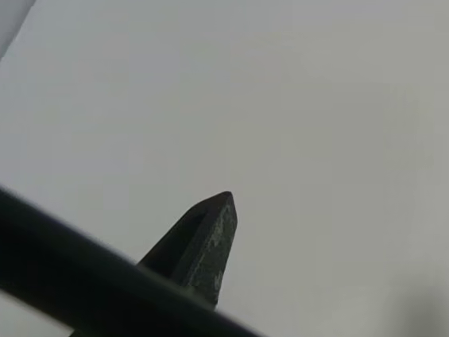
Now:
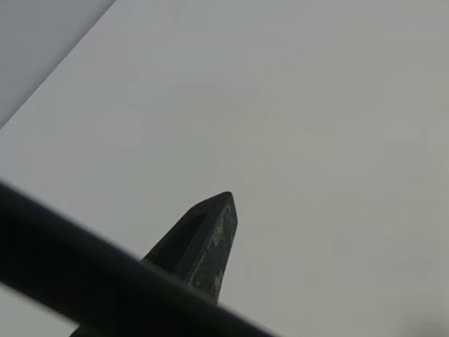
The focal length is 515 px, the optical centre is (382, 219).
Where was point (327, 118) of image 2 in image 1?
[320, 79]
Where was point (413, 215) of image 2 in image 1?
[413, 197]
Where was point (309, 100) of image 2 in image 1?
[300, 57]
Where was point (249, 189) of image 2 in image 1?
[244, 169]
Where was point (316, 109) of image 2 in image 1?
[308, 68]
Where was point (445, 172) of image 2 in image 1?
[445, 145]
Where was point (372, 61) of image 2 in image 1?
[365, 5]
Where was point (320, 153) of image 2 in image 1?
[315, 124]
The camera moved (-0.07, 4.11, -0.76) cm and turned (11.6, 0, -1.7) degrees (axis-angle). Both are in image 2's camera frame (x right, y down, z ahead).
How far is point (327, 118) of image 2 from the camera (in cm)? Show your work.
Same point in image 1: (320, 79)
Lens distortion: small
Corrected for the turn = (320, 79) rotated by (-11.6, 0, 1.7) degrees = (325, 185)
Parallax in y = 185 − 118 = 67 px
Pixels from centre = 185 − 219 = -34 px
Depth = (focal length × move down − pixels from centre × move ahead) ÷ parallax = (515 × 4.11 − (-34) × (-0.76)) ÷ 67 = (2116.65 − 25.84) ÷ 67 = 2090.81 ÷ 67 = 31.2 cm
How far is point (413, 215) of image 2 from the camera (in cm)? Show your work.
Same point in image 1: (413, 197)
Lens distortion: small
Corrected for the turn = (413, 197) rotated by (-11.6, 0, 1.7) degrees = (412, 303)
Parallax in y = 303 − 215 = 88 px
Pixels from centre = 303 − 219 = 84 px
Depth = (focal length × move down − pixels from centre × move ahead) ÷ parallax = (515 × 4.11 − 84 × (-0.76)) ÷ 88 = (2116.65 − (-63.84)) ÷ 88 = 2180.49 ÷ 88 = 24.8 cm
